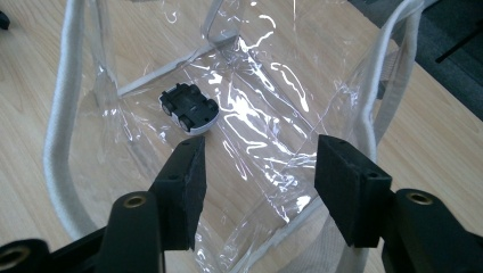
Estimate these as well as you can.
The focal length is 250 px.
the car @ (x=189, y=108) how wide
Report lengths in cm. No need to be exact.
Roughly 4 cm.
